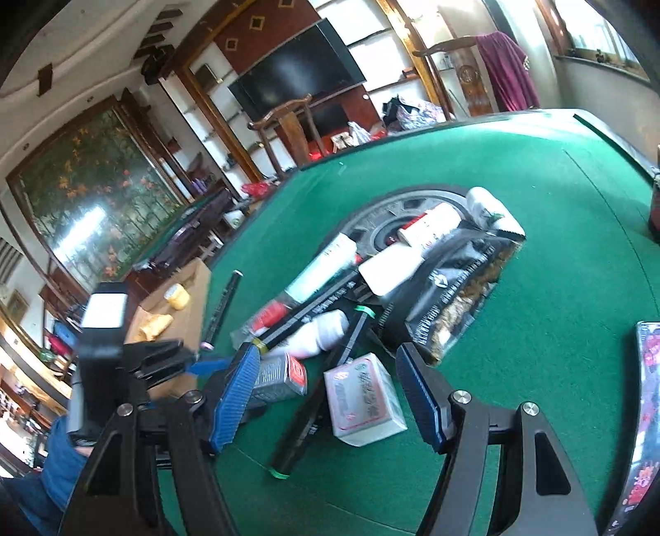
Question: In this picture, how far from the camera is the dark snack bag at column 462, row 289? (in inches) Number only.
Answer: 6.0

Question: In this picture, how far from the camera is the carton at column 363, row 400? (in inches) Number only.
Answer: 5.1

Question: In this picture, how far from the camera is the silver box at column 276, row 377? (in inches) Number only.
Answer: 7.0

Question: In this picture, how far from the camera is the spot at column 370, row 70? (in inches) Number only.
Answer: 61.9

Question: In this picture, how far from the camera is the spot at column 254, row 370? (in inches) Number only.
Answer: 4.1

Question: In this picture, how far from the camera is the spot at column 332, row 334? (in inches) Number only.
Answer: 7.7

